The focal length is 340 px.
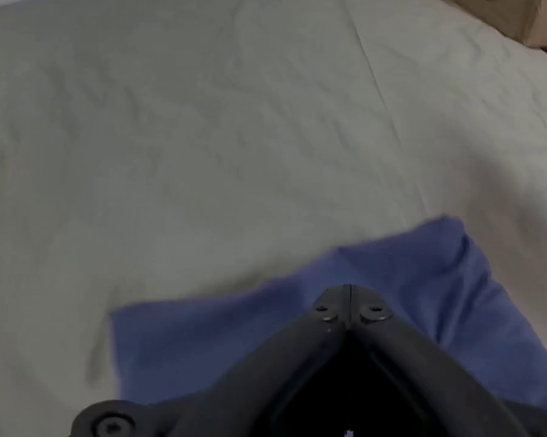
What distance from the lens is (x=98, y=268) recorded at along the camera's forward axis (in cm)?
22.9

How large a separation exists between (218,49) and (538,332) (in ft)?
1.571

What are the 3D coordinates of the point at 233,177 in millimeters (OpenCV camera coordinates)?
(-34, -33, 283)

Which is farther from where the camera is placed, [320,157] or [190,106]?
[190,106]

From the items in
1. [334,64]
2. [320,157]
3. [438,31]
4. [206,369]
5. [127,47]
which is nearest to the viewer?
[206,369]

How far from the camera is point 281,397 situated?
0.229ft

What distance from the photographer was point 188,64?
0.402 metres

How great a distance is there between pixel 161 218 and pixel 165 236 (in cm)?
1.8

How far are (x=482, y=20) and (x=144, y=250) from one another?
835 millimetres

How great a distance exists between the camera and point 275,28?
18.78 inches

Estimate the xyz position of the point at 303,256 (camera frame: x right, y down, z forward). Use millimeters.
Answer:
(20, 27, 236)

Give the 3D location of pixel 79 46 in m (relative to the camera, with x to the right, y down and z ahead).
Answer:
(-0.325, -0.246, 0.453)

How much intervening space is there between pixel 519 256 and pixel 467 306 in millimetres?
76

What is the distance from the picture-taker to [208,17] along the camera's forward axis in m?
0.513

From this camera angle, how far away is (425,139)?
12.18 inches

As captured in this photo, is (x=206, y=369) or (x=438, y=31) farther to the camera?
(x=438, y=31)

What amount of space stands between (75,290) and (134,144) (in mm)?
149

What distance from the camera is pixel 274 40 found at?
44.8 cm

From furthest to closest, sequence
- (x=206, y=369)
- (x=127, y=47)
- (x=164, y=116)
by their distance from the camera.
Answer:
(x=127, y=47)
(x=164, y=116)
(x=206, y=369)

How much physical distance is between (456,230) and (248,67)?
1.002 feet

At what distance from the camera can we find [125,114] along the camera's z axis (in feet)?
1.108

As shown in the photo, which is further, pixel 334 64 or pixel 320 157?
pixel 334 64

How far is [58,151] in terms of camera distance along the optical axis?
0.992 feet
